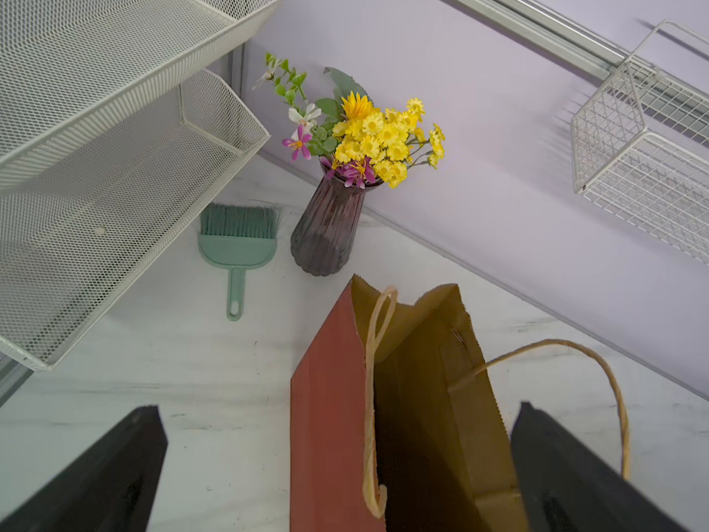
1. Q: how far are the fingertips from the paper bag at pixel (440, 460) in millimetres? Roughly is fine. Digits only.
251
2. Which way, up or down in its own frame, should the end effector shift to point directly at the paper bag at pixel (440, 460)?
down
